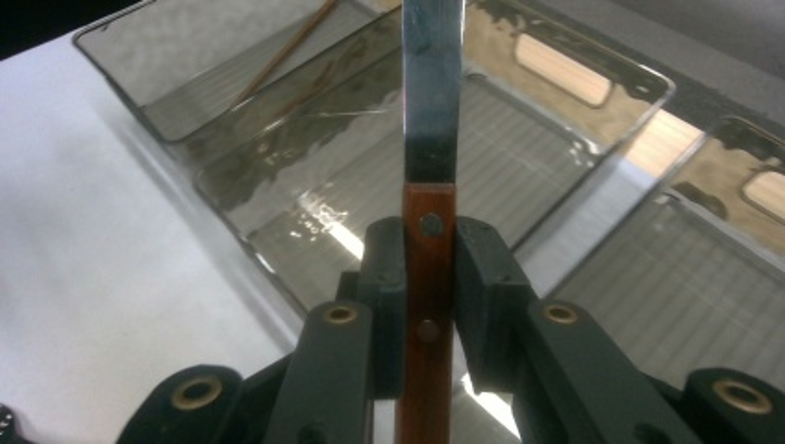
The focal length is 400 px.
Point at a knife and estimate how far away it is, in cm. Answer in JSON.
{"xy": [426, 169], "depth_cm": 9.1}
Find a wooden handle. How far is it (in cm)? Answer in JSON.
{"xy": [428, 198], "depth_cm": 9.0}
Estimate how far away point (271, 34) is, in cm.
40.4
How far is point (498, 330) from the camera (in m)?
0.072
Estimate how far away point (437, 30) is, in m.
0.083
